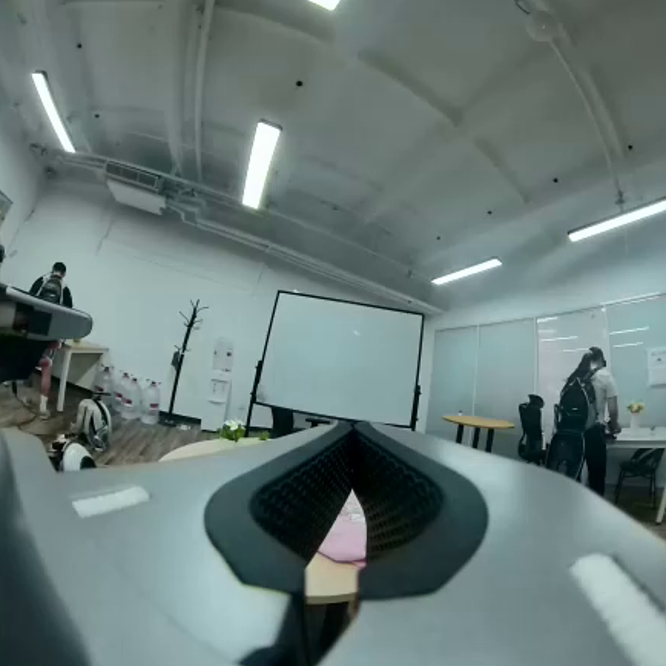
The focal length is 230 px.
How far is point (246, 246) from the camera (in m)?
3.58
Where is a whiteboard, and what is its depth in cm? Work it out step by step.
Location: (341, 361)
Edges: (264, 348), (418, 371)
Size in the image = √((418 - 264)² + (371 - 348)²) = 156 px
Physical size ≈ 119.2 cm
Depth = focal length × physical size / size in the image = 230 × 119.2 / 156 = 175.7 cm
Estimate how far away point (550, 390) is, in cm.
268.3
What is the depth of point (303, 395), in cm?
161.9
